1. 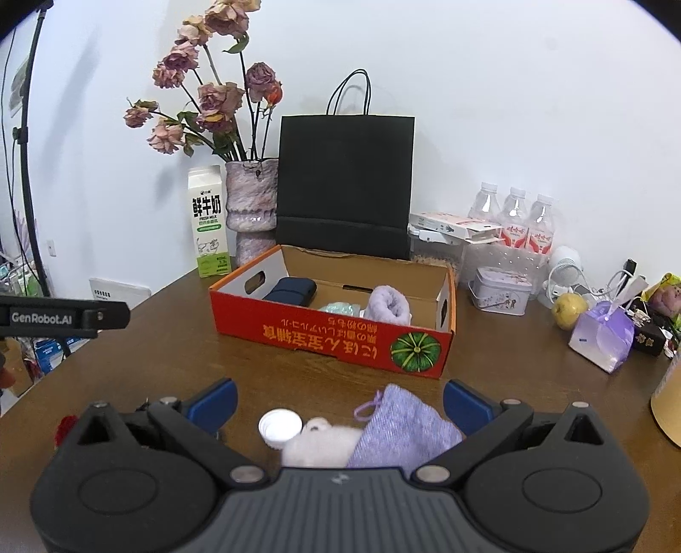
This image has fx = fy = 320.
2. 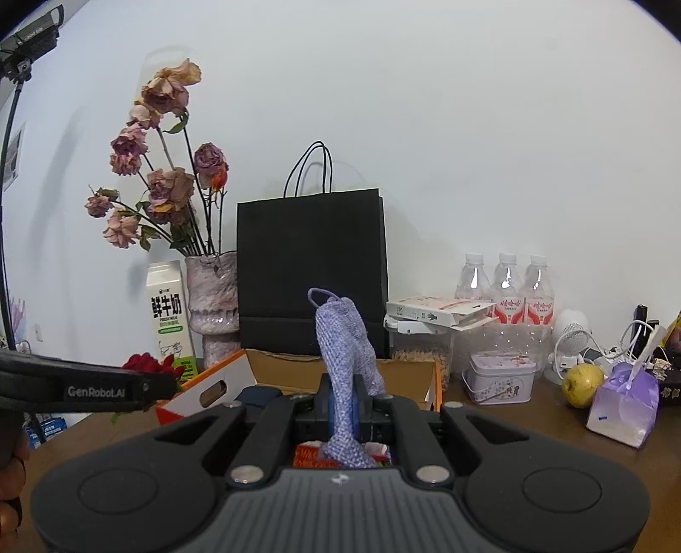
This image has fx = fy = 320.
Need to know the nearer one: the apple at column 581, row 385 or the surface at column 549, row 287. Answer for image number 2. The apple at column 581, row 385.
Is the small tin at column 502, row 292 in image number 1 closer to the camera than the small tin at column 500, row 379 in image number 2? Nope.
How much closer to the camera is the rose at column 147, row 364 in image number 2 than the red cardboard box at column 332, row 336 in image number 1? 20 cm.
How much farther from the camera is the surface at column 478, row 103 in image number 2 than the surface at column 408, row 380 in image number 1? 9 cm.
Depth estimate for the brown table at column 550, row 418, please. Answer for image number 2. Roughly 36 cm.
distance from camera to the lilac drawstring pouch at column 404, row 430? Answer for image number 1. Roughly 22 cm.
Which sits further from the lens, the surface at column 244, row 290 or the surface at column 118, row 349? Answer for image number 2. The surface at column 118, row 349.
